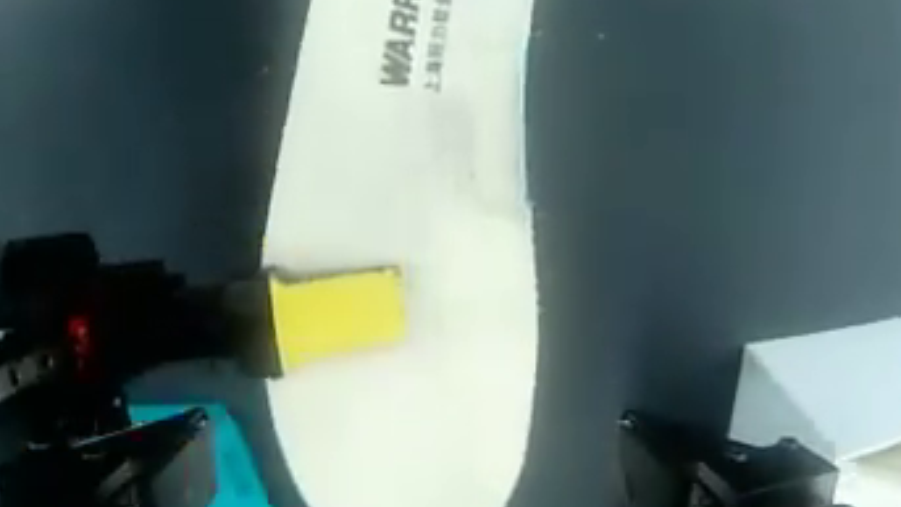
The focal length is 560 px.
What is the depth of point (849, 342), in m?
0.312
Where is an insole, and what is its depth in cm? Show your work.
Pixel: (403, 440)
Edge pixels: (271, 202), (525, 199)
Span in the image = √((525 - 271)² + (202 - 199)²) = 254 px
True span ≈ 7.5 cm
Distance = focal length · true span / span in the image = 560 · 7.5 / 254 = 16.5 cm
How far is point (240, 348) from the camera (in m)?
0.142
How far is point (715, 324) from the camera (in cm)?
34.6
